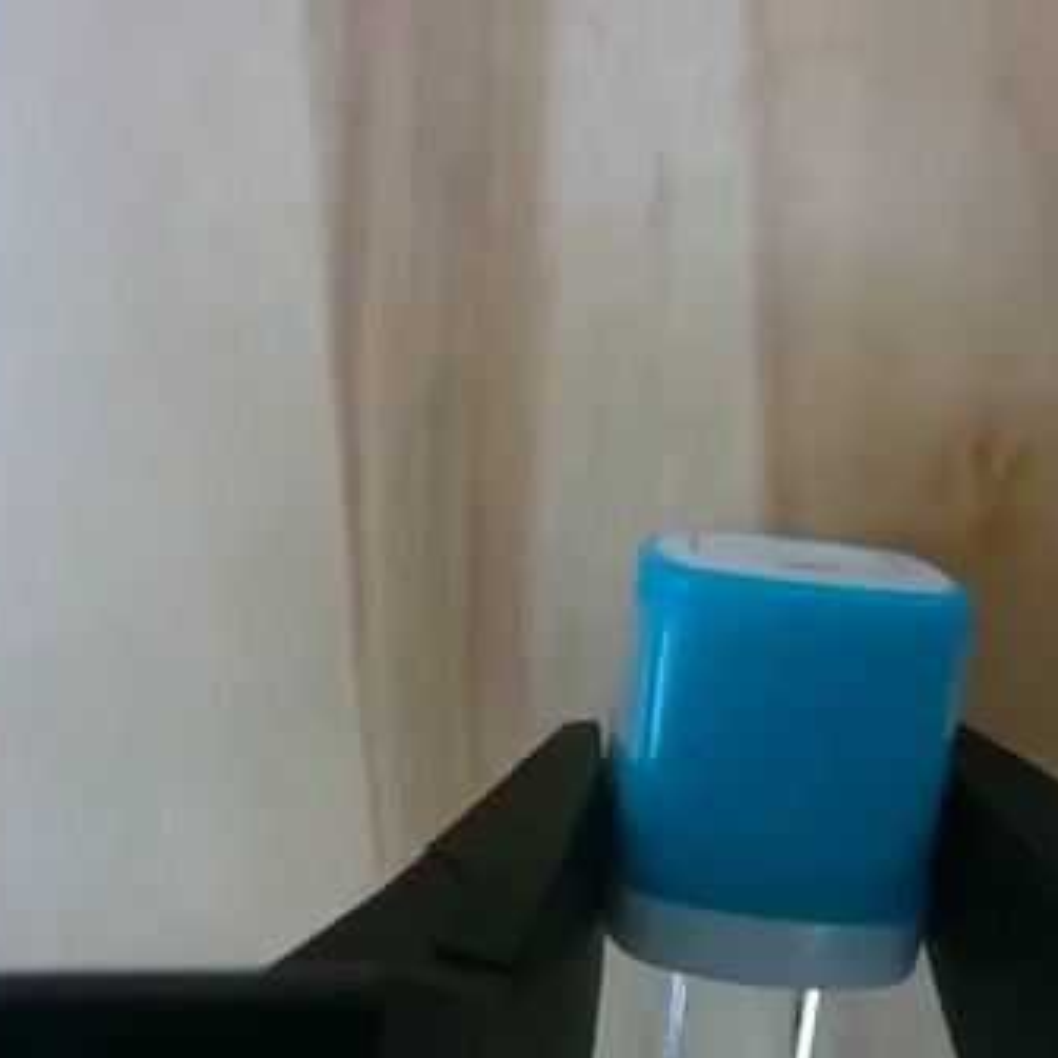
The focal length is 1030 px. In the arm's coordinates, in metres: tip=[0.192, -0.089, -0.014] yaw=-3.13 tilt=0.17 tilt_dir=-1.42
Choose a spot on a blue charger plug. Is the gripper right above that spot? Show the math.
Blue charger plug: at (781, 743)
Where the gripper would land: (767, 756)
Gap right in the picture ≈ -0.001 m
Gap up in the picture ≈ 0.012 m
Picture right, in the arm's axes = (cos(yaw), sin(yaw)) = (cos(-3.13), sin(-3.13)) = (-1.000, -0.012)
Picture up, in the arm's axes = (-sin(yaw), cos(yaw)) = (0.012, -1.000)
Move = gap right × picture right + gap up × picture up = -0.001 × (-1.000, -0.012) + 0.012 × (0.012, -1.000) = (0.001, -0.012) m
New position = tip + move = (0.192, -0.089) + (0.001, -0.012) = (0.193, -0.101) m
Distance to move = √(0.001² + (-0.012)²) = 0.012 m
Lined up (within 0.02 m)? 0.012 < 0.02, so yes
